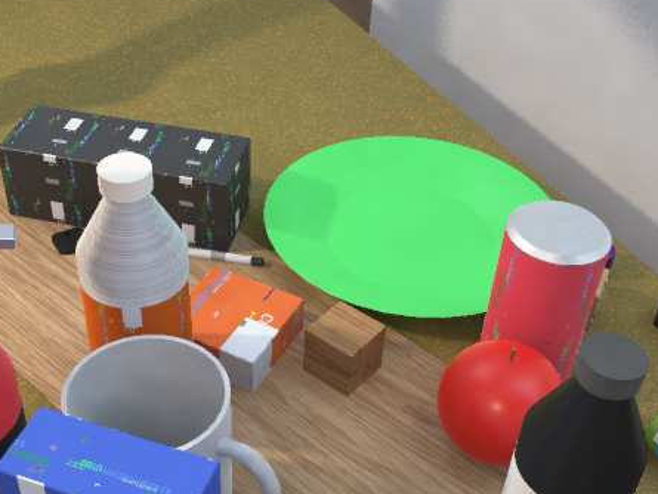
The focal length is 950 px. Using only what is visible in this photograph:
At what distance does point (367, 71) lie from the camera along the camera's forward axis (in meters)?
1.017

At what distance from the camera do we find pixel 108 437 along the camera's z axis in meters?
0.413

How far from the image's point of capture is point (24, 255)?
2.450ft

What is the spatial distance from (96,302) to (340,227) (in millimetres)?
292

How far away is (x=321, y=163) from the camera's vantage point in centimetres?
84.1

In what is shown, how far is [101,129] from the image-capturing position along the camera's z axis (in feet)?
2.534

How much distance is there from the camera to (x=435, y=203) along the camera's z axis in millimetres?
830

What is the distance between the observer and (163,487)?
393 millimetres

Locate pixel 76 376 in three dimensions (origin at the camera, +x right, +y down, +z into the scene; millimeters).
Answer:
(-139, 71, 517)

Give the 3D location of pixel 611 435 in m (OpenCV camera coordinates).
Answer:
(0.127, 0.085, 0.432)

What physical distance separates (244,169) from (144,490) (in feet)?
1.364

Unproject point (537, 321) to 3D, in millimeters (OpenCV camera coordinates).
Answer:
(134, 48, 620)

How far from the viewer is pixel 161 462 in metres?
0.404

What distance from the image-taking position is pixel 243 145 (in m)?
0.765
